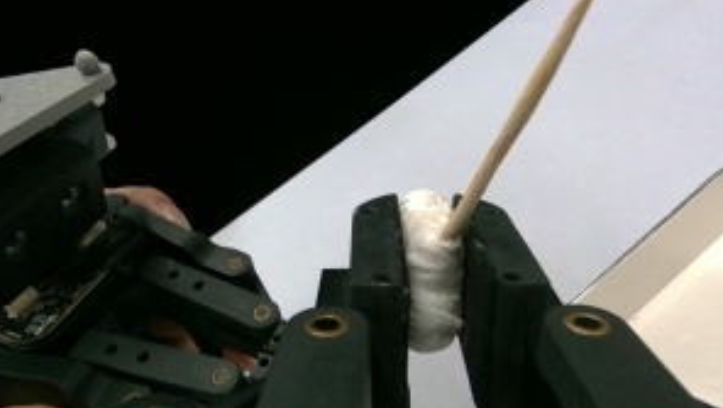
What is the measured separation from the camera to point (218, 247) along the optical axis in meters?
0.170

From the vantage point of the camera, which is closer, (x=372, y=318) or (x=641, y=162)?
(x=372, y=318)

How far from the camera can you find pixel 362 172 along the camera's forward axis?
1.351 feet

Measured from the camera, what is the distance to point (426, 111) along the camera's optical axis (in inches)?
17.09

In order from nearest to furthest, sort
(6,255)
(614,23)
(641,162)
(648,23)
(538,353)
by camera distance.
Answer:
1. (538,353)
2. (6,255)
3. (641,162)
4. (648,23)
5. (614,23)

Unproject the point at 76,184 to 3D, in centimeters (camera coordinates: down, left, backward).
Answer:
(-0.5, 7.6, -14.4)

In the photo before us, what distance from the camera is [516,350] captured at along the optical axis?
7.9cm

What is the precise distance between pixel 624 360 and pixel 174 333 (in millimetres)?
145

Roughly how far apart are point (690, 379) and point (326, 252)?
0.227m

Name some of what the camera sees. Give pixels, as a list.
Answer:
- skewer (536, 86)

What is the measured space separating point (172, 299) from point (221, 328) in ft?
0.060

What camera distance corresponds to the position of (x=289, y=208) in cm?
43.1

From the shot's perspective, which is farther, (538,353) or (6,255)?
(6,255)

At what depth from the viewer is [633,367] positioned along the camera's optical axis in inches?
2.38

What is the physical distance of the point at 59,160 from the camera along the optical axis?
13.9 centimetres

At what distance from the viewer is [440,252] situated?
0.096 metres

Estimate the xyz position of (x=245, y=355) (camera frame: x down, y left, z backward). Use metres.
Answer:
(0.045, 0.035, -0.160)

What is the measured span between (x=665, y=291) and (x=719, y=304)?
0.057 ft
